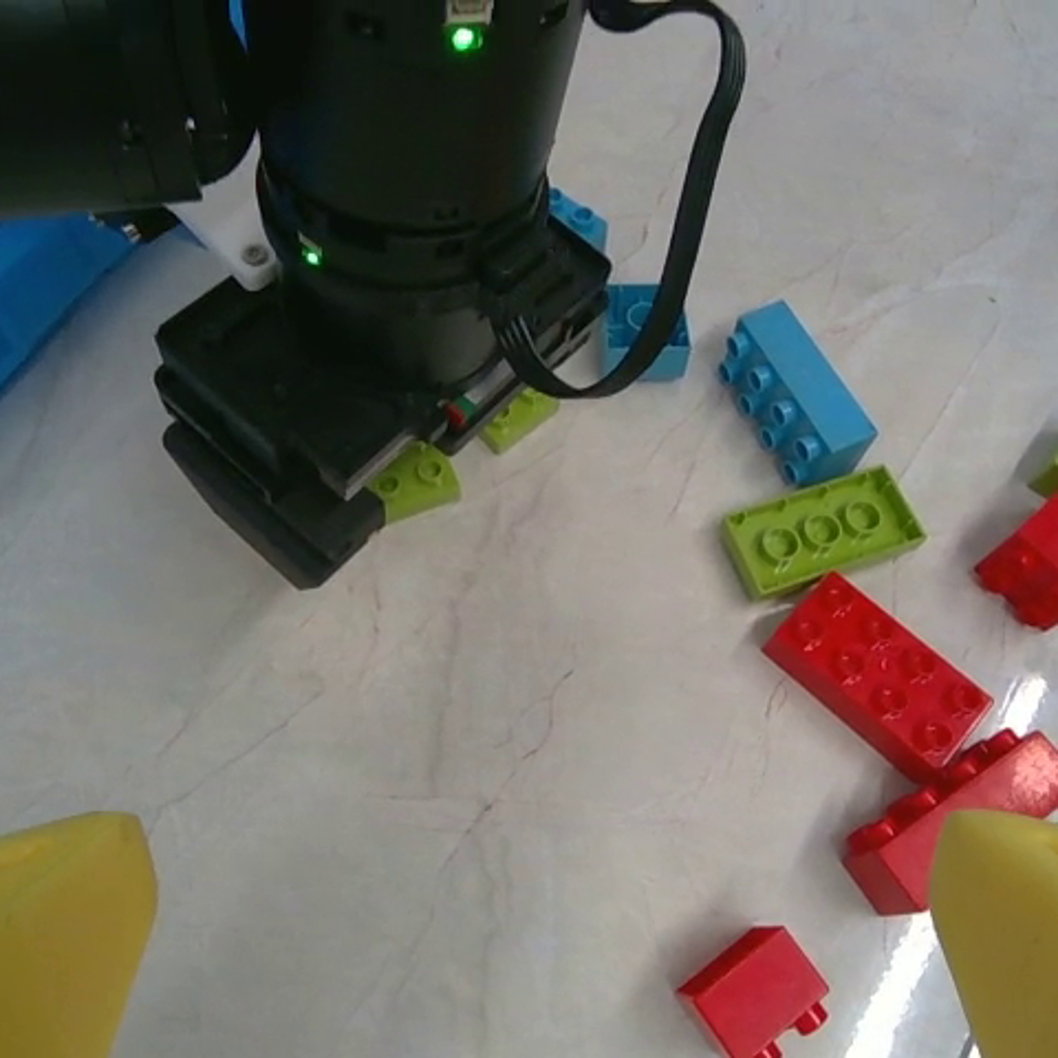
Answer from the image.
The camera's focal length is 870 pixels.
Input: Would a finger opening of 2 cm be too small for the small green brick at (847, 523)?
Output: yes
Input: Check this for me: is the red lego at (843, 649) wider than 1.5 cm?
Output: yes
Input: In which horizontal direction must the red lego at (843, 649) be translated to be centred in the frame?
Output: left
Input: Toward the red lego at (843, 649), how far does the small green brick at (847, 523) need to go in each camera direction: left/right, up/down, forward/back? I need it in cm.
Output: left 1.1, then down 4.0, then back 2.7
